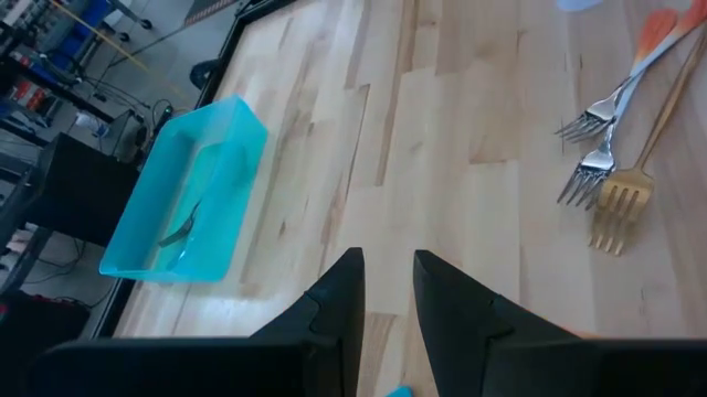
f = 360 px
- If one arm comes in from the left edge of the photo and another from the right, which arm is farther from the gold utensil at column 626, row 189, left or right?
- Left.
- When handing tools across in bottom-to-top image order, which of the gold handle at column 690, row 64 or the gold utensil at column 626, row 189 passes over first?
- The gold utensil.
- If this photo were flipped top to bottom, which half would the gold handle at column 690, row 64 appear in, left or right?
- Right.
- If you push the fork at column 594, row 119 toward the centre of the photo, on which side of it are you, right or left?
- Right.
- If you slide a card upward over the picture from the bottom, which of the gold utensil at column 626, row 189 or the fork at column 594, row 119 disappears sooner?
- The gold utensil.
